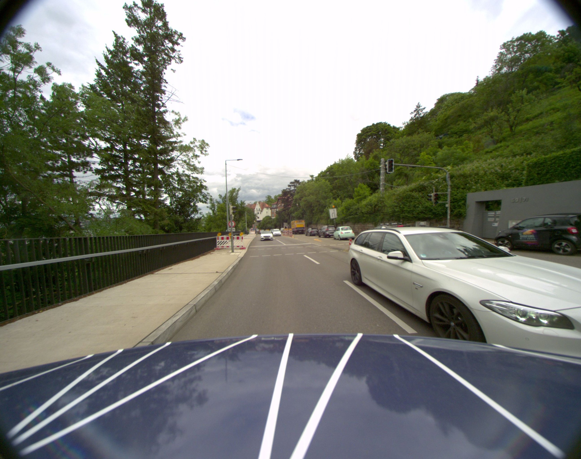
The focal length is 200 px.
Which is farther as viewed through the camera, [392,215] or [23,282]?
[392,215]

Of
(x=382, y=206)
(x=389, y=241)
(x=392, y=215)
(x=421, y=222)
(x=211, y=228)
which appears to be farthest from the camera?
(x=211, y=228)

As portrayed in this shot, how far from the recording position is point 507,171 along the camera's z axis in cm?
1439

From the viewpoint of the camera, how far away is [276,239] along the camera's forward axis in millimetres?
30192

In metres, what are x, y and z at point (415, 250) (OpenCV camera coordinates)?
(3.24, 0.49, 5.32)

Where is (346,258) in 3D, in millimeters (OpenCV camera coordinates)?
(1593, 767, 5914)

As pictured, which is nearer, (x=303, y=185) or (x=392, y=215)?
(x=392, y=215)

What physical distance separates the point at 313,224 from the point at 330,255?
1547 inches

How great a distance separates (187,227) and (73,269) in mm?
12993

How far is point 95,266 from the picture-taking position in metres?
4.89

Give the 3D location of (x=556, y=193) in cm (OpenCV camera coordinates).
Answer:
(1308, -187, 1007)

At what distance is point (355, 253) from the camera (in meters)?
5.46

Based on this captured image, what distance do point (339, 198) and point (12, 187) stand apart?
3714 cm

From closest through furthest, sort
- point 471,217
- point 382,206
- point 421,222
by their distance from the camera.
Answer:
point 471,217, point 421,222, point 382,206

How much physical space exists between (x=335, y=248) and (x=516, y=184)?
42.1ft

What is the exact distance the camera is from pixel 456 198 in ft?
49.5

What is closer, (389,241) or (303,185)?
(389,241)

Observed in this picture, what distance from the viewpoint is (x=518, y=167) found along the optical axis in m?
14.3

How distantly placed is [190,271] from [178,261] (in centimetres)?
194

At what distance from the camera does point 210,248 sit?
1528cm

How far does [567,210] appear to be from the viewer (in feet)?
31.8

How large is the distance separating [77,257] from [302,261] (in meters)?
7.84

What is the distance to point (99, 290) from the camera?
4.94m
